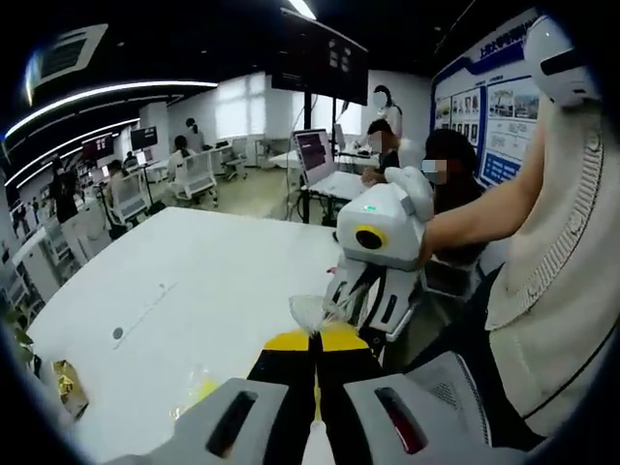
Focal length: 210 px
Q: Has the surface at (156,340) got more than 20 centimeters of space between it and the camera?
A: Yes.
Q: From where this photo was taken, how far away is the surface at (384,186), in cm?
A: 16.9
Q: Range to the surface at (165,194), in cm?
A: 364.4
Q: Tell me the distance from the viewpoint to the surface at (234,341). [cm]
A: 36.1
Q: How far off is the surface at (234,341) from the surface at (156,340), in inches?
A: 8.1
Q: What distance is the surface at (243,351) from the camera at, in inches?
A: 13.5
